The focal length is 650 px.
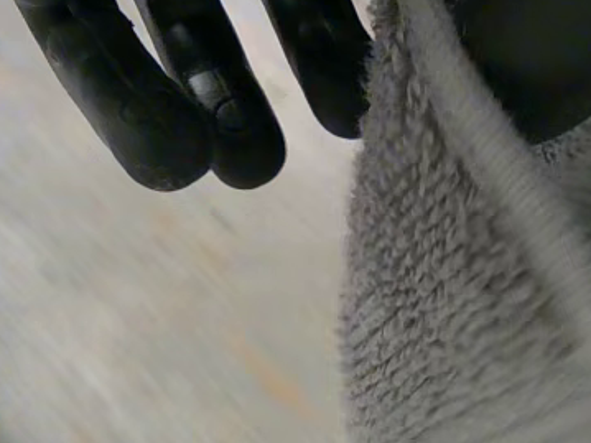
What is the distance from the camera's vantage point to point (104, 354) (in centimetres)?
61.2

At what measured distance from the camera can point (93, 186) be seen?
66.2 centimetres

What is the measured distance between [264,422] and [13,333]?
0.872 ft

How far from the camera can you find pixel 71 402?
0.608 meters

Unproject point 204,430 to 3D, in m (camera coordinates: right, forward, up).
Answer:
(-0.076, 0.564, -0.177)

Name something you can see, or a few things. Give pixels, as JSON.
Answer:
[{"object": "grey terry towel", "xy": [565, 354]}]

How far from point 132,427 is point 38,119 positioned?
0.334 m

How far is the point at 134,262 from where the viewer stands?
63.0 cm

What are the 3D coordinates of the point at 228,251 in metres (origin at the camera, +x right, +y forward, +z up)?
(-0.061, 0.603, -0.027)

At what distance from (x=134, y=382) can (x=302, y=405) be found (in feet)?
0.516

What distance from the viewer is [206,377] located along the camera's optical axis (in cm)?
57.8

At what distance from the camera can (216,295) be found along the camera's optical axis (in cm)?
59.8

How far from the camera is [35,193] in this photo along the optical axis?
67.7 cm

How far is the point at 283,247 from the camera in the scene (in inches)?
22.89
